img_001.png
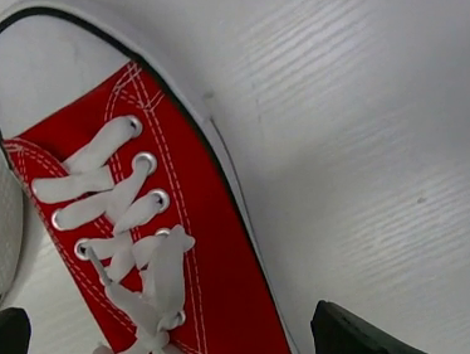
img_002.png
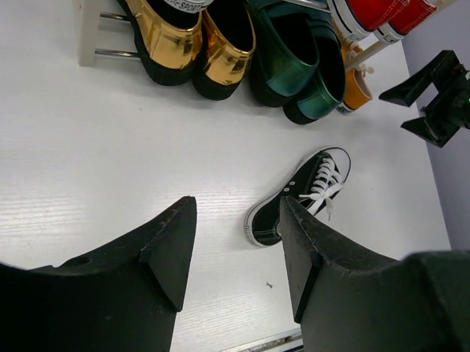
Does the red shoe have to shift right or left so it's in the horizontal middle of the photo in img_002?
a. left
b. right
a
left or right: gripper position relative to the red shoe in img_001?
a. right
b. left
a
